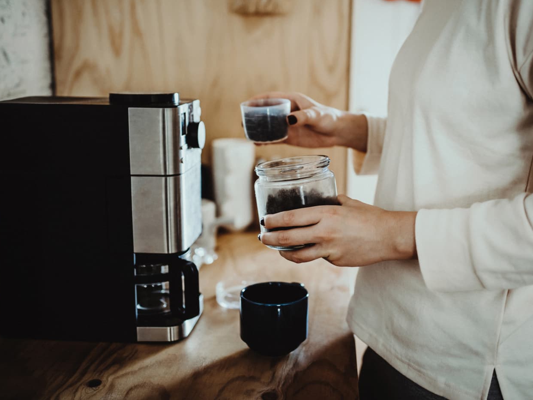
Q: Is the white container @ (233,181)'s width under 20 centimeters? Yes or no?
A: Yes
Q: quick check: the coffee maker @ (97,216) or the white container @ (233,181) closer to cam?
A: The coffee maker
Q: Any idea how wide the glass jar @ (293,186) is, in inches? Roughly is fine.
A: Roughly 4 inches
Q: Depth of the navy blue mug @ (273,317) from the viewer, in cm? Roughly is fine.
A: Roughly 112 centimeters
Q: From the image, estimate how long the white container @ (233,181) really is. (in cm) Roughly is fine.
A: Roughly 19 centimeters
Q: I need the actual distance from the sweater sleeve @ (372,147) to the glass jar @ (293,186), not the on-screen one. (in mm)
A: Roughly 356 millimeters
